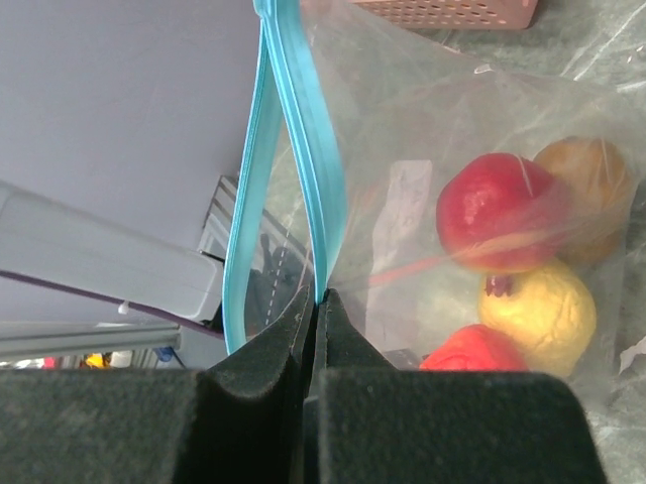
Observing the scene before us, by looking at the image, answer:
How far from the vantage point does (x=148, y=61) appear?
0.56 metres

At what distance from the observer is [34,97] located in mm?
512

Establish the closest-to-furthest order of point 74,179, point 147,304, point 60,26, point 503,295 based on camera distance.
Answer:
point 503,295 → point 147,304 → point 60,26 → point 74,179

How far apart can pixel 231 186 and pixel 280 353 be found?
0.62 metres

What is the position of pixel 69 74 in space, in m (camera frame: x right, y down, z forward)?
(-0.298, -0.198, 0.518)

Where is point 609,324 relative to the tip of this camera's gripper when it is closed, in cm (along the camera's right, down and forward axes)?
(20.0, 3.9, 14.7)

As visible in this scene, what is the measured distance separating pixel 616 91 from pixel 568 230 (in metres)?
0.12

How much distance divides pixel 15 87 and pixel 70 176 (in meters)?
0.12

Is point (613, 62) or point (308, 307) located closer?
point (308, 307)

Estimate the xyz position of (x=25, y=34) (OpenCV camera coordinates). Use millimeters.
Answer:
(-322, -225, 478)

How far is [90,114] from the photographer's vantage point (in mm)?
554

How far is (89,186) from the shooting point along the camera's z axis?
59.8cm

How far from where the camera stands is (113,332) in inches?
28.08

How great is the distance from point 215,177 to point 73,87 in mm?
230

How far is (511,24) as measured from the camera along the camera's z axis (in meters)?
0.36

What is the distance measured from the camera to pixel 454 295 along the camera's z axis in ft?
0.91

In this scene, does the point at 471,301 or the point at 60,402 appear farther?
the point at 471,301

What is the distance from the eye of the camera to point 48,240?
1.002ft

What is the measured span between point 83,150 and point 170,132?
0.371 feet

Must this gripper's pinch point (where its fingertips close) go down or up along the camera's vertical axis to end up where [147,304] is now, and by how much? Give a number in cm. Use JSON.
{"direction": "down", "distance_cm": 3.2}

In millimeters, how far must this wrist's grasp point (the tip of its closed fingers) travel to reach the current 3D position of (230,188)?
562

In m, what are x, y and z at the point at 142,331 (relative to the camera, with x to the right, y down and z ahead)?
(-0.302, 0.150, 0.742)

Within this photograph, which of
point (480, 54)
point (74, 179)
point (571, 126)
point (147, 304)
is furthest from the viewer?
point (74, 179)

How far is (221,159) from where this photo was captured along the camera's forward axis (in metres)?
0.69

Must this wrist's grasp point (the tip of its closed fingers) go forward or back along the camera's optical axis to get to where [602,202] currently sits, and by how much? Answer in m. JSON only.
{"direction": "forward", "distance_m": 0.128}

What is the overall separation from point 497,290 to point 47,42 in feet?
1.75
